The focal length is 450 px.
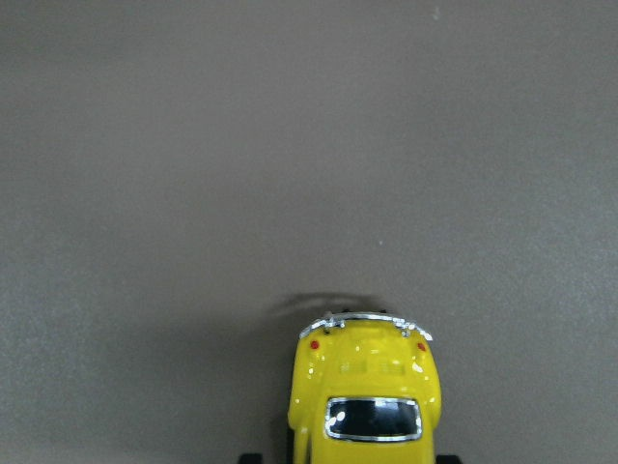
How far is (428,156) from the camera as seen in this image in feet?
0.511

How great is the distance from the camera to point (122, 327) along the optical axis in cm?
16.1

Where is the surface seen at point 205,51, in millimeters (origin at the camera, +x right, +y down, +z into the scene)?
(-35, -61, 151)

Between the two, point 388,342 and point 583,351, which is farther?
point 583,351

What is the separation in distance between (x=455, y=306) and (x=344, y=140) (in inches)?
2.85

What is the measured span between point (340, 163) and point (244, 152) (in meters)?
0.033

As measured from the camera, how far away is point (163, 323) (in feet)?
0.528

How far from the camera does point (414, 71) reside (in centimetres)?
15.3

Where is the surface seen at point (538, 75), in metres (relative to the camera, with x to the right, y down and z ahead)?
(0.080, -0.054, 0.155)

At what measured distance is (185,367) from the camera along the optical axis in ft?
0.534

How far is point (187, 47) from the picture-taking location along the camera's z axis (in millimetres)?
151

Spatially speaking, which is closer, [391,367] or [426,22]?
[391,367]

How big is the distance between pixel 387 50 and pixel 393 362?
0.102m

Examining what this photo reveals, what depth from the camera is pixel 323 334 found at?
139 mm

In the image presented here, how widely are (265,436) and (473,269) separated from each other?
9.8 cm

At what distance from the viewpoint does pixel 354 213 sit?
15.7cm

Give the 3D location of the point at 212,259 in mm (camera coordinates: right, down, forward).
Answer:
(-34, 10, 158)

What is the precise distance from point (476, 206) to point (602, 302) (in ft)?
0.199

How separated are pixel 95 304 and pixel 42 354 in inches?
1.09

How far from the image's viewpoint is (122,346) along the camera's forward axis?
0.162 m
